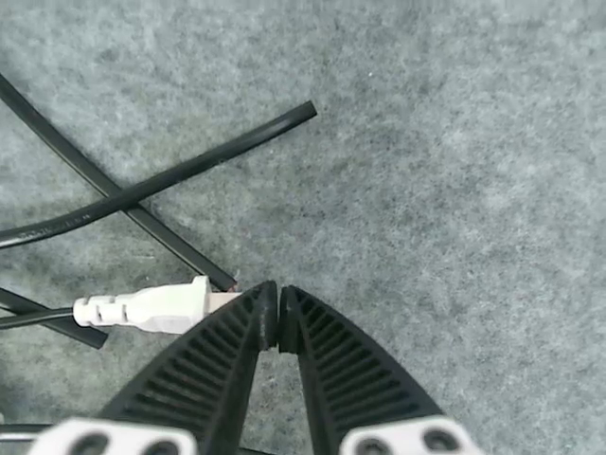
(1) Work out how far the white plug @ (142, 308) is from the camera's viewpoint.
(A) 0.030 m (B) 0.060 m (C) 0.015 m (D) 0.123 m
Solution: (D)
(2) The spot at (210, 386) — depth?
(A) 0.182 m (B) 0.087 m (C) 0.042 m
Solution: (B)
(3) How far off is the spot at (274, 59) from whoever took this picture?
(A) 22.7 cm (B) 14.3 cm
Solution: (B)
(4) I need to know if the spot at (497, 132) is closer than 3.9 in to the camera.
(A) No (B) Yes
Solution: (A)
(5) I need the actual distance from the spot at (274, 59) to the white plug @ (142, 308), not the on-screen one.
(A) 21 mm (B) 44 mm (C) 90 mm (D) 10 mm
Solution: (C)
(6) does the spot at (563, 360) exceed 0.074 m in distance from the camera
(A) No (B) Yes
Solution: (B)
